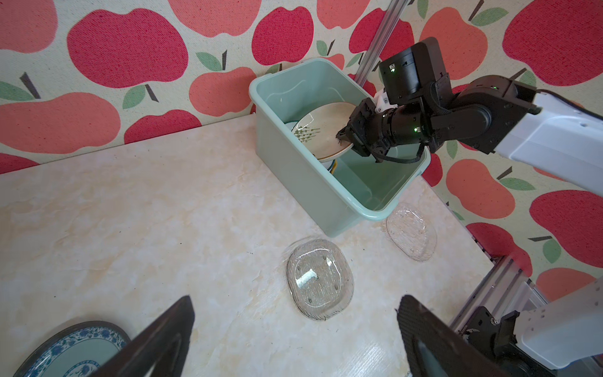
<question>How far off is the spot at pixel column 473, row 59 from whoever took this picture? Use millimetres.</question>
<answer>550 millimetres</answer>
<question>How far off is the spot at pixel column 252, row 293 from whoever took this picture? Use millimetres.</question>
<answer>424 millimetres</answer>
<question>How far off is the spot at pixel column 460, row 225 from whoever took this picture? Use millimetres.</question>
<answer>640 millimetres</answer>
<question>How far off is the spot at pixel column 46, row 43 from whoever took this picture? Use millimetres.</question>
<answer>335 millimetres</answer>
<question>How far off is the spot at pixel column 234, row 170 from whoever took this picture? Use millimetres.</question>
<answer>546 millimetres</answer>
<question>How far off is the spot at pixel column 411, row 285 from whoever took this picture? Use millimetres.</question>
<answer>512 millimetres</answer>
